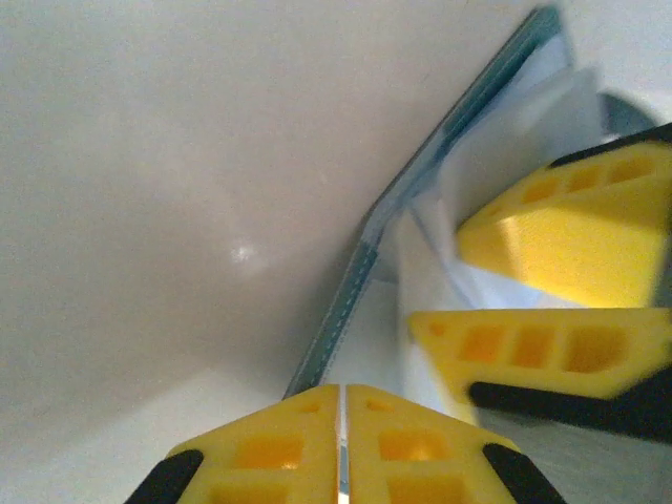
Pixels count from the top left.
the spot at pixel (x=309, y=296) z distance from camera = 4.5 in
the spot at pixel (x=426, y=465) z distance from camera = 2.4 in
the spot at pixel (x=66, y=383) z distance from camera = 3.3 in
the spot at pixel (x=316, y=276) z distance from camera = 4.4 in
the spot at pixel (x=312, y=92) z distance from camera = 3.7 in
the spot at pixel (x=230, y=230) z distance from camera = 3.7 in
